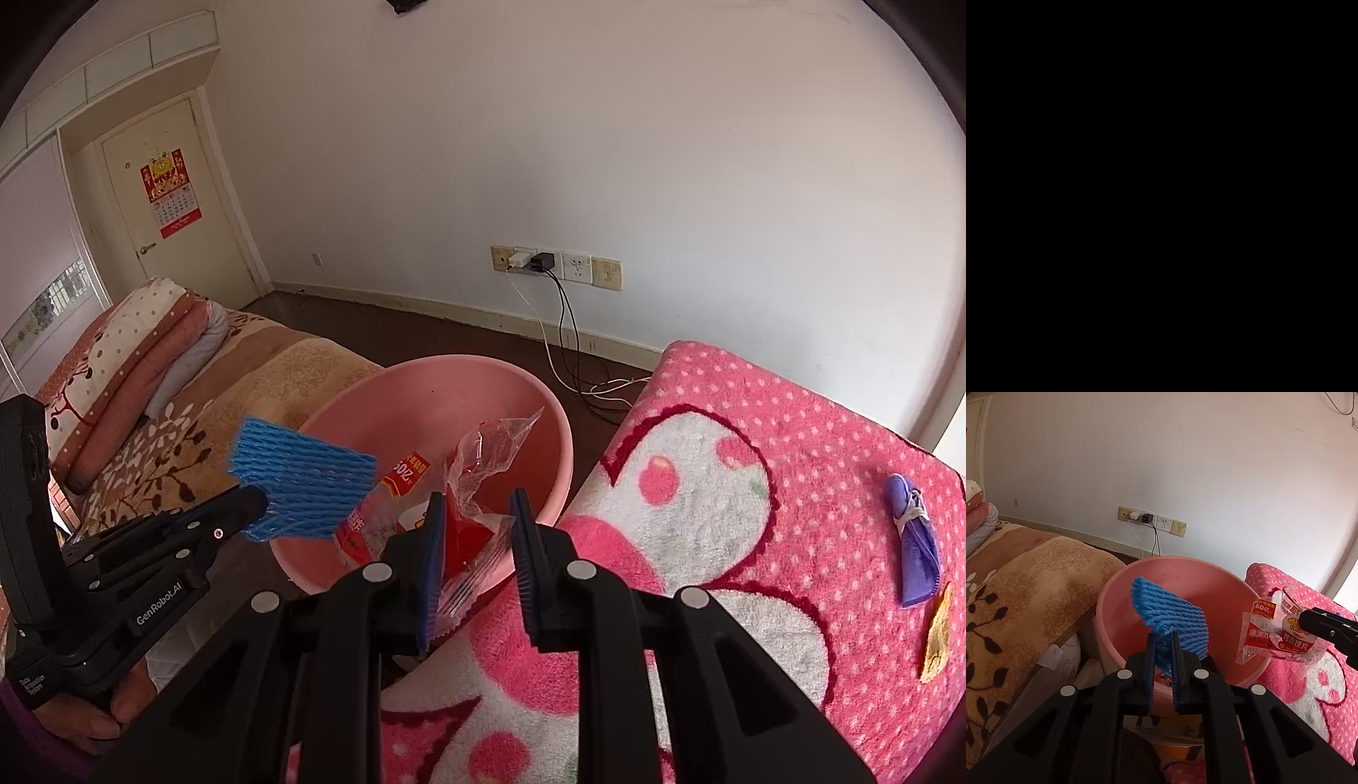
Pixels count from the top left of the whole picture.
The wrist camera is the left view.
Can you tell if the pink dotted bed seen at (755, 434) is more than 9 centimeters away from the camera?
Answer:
yes
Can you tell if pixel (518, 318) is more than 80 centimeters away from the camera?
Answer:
yes
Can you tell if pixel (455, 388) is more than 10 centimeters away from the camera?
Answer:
yes
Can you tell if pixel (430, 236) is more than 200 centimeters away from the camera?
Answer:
no
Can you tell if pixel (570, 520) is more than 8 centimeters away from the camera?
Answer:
yes
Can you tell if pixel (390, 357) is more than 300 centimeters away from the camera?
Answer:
no
